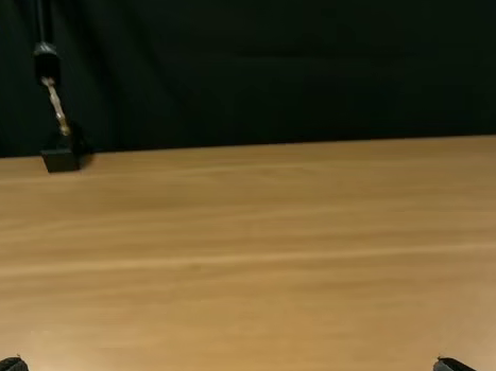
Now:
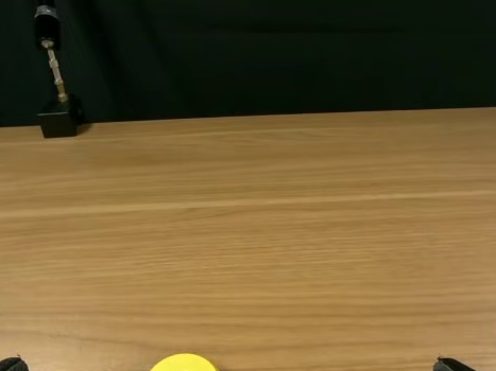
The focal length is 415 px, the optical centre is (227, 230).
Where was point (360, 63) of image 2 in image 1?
[361, 88]
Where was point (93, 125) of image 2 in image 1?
[96, 156]
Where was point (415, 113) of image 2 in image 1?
[415, 145]
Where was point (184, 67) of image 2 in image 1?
[184, 92]
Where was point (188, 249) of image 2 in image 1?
[193, 314]
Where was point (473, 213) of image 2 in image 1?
[466, 272]
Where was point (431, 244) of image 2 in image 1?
[425, 309]
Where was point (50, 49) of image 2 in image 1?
[51, 86]
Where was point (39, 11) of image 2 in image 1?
[38, 48]
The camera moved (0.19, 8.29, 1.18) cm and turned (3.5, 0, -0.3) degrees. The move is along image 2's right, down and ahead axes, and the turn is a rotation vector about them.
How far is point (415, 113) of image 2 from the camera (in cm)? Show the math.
Match in image 1: (415, 145)
Lens distortion: small
Without the rotation = (415, 145) rotated by (-3.5, 0, 0.3) degrees = (413, 172)
Parallax in y = 172 - 113 = 59 px
Pixels from centre = 172 - 230 = -58 px
Depth = (focal length * move down - pixels from centre * move ahead) / parallax = (415 * 8.29 - (-58) * 1.18) / 59 = (3440.35 - (-68.44)) / 59 = 3508.79 / 59 = 59.5 cm
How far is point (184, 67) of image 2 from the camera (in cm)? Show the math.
Match in image 1: (184, 92)
Lens distortion: small
Without the rotation = (184, 92) rotated by (-3.5, 0, 0.3) degrees = (185, 119)
Parallax in y = 119 - 67 = 52 px
Pixels from centre = 119 - 230 = -111 px
Depth = (focal length * move down - pixels from centre * move ahead) / parallax = (415 * 8.29 - (-111) * 1.18) / 52 = (3440.35 - (-130.98)) / 52 = 3571.33 / 52 = 68.7 cm
